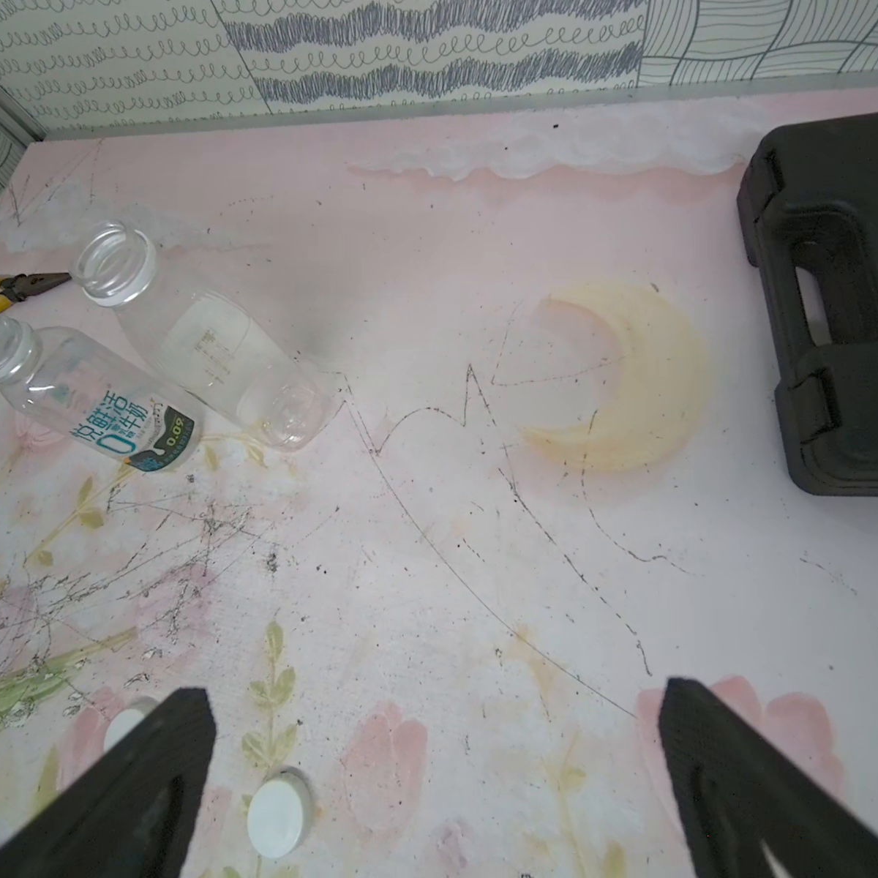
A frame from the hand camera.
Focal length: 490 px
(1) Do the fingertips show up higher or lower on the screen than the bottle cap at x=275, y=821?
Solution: higher
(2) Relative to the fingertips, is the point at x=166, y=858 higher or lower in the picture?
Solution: lower
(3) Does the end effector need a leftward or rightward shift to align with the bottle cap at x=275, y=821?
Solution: left
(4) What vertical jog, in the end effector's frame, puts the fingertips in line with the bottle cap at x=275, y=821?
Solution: down: 255 mm
